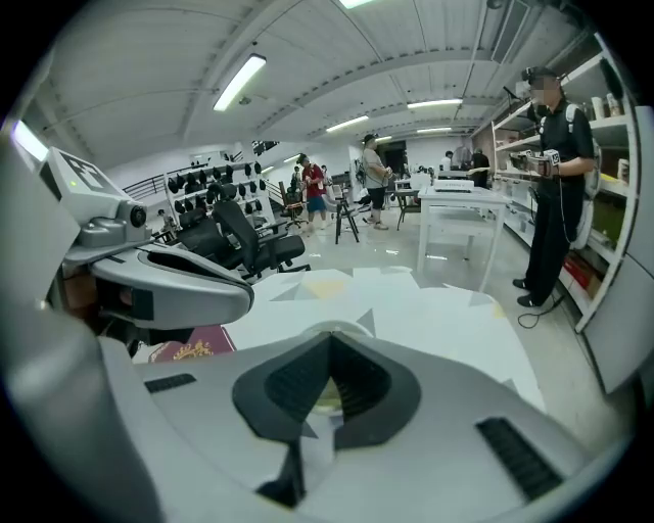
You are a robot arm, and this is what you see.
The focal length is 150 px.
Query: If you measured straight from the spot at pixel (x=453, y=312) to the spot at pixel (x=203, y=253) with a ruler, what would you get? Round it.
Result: about 2.1 m
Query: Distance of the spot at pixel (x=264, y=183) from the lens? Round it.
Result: about 3.3 m
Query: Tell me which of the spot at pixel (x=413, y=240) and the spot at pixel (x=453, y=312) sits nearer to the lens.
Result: the spot at pixel (x=453, y=312)
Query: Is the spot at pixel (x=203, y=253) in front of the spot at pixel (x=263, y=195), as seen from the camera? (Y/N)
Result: Y
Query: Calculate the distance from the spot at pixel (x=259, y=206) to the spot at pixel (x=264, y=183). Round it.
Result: about 0.6 m
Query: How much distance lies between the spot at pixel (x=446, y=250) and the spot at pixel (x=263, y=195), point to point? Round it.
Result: about 3.8 m
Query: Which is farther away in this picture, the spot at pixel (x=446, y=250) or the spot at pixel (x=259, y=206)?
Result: the spot at pixel (x=259, y=206)
